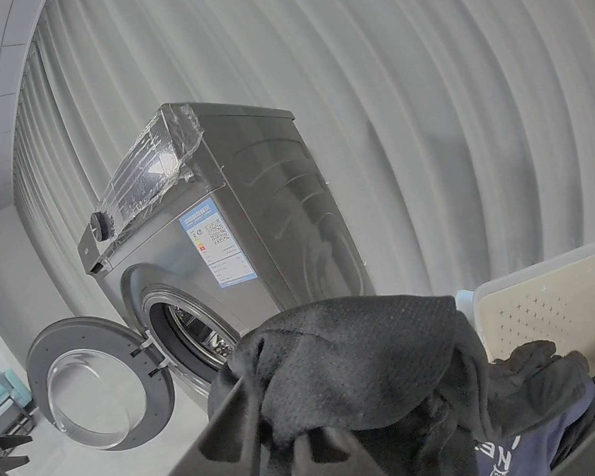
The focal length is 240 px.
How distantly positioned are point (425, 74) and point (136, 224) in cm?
77.2

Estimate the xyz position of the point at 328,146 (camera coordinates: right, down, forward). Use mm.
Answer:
(102, -290, 727)

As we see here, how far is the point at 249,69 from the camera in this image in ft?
2.189

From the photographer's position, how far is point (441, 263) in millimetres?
763

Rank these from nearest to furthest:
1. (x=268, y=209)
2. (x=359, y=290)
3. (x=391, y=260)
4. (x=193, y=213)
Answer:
(x=193, y=213)
(x=268, y=209)
(x=359, y=290)
(x=391, y=260)

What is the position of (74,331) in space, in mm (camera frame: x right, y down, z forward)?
(-569, 239, 419)

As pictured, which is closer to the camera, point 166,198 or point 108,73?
point 166,198

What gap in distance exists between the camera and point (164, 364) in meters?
0.538

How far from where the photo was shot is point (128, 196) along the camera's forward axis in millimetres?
296

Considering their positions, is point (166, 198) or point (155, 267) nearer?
point (166, 198)

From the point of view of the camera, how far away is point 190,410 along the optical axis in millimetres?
862

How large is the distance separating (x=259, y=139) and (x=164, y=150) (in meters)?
0.176

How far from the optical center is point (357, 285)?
54.5cm

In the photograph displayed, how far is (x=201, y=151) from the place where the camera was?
0.250 meters

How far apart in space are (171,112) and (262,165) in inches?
6.12

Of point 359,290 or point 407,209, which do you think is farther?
point 407,209

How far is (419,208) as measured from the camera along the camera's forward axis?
0.700 meters

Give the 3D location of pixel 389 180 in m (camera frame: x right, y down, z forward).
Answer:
(0.287, -0.178, 0.713)

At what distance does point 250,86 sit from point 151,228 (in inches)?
24.27

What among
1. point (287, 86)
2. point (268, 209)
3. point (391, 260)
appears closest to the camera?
point (268, 209)

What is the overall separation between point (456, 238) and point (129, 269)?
95.6 centimetres

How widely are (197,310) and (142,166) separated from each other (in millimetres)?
248

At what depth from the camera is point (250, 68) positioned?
0.666 meters
